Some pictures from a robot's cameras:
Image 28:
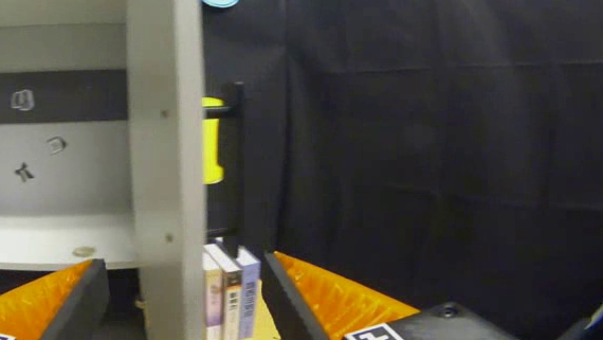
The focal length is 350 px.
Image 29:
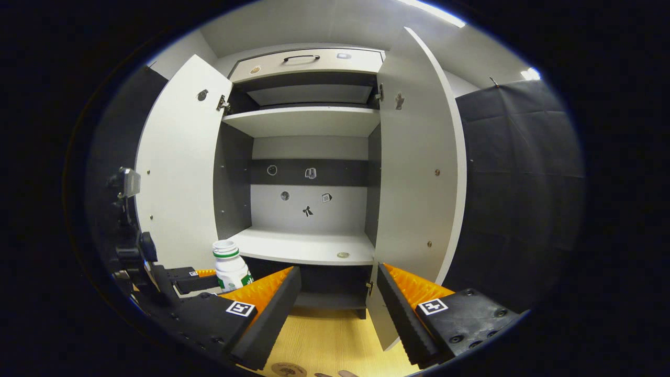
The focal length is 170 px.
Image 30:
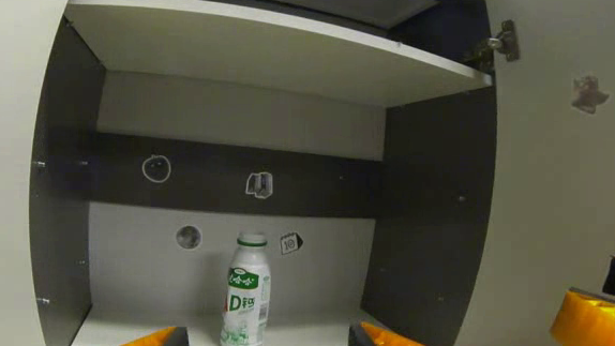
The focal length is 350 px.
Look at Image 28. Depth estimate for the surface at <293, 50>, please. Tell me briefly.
The camera is 118.6 centimetres from the surface at <293, 50>.
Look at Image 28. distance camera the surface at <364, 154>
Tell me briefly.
Around 106.4 centimetres.
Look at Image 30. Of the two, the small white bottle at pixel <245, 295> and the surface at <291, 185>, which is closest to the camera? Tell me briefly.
Closer: the small white bottle at pixel <245, 295>
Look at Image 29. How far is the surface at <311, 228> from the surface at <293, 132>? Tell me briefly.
43.2 centimetres
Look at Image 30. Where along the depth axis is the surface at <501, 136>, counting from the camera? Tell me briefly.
35.8 centimetres or so.
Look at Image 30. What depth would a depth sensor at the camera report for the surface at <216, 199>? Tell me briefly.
51.6 centimetres from the camera.
